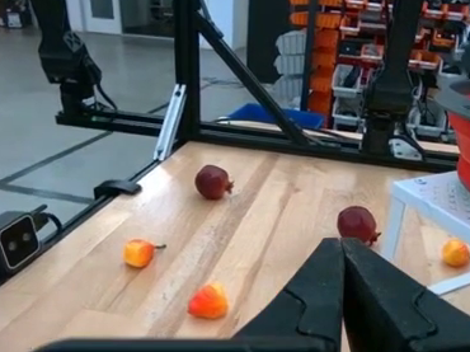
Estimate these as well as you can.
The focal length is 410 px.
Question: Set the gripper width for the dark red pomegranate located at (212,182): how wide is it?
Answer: Just about 4.6 centimetres.

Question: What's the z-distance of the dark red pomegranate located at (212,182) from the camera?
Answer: It's 57.4 centimetres away.

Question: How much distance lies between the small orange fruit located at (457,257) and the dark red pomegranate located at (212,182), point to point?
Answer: approx 33.2 centimetres

